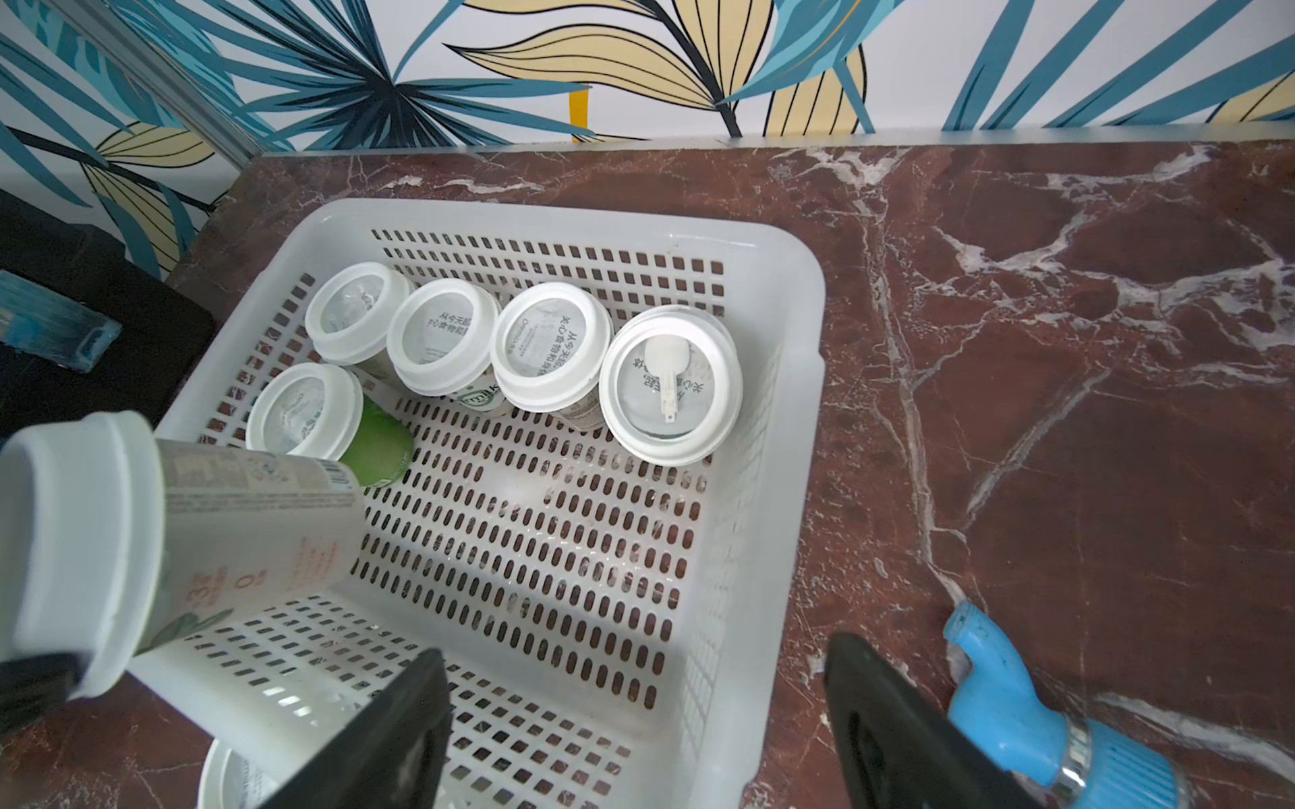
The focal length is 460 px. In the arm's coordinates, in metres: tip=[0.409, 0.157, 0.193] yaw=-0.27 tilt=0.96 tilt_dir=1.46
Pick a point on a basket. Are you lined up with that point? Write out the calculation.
Basket: pixel (591, 574)
Spot straight below the gripper: (698, 655)
Gap right in the picture: about -0.069 m
Gap up in the picture: about 0.039 m
Picture right, in the arm's axes = (cos(yaw), sin(yaw)) = (cos(-0.27), sin(-0.27)) = (0.964, -0.267)
Picture up, in the arm's axes = (-sin(yaw), cos(yaw)) = (0.267, 0.964)
Move = gap right * picture right + gap up * picture up = -0.069 * (0.964, -0.267) + 0.039 * (0.267, 0.964) = (-0.056, 0.056) m
New position = tip + move = (0.409, 0.157) + (-0.056, 0.056) = (0.353, 0.213) m
Distance to move = sqrt((-0.056)^2 + 0.056^2) = 0.079 m
Lined up (within 0.02 m)? 0.079 >= 0.02, so no
